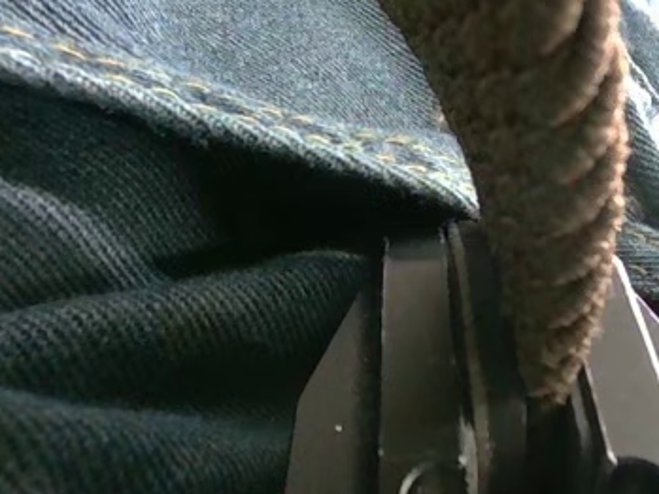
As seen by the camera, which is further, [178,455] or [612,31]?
[178,455]

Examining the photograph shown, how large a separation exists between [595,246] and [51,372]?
49 millimetres

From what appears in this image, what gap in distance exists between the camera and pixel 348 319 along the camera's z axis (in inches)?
2.86

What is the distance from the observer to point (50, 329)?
7.1 cm

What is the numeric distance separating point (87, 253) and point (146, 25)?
3.5 centimetres

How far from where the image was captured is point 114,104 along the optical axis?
79 mm

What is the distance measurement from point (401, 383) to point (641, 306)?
0.082ft

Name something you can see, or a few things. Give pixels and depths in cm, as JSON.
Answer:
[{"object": "braided belt", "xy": [520, 68], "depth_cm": 5.1}]

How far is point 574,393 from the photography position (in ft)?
0.20

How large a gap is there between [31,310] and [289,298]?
0.03 m

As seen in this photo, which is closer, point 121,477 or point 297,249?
point 121,477

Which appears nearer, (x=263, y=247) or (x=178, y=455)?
(x=178, y=455)

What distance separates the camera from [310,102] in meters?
0.11

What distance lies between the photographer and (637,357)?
0.203ft

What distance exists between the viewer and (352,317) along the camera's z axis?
0.07m

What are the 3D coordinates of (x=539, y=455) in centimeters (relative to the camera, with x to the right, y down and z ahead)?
(1.8, 1.8, 6.3)

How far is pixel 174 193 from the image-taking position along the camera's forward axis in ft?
0.28

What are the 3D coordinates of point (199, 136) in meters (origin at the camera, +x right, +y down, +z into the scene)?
(-0.014, -0.012, 0.084)
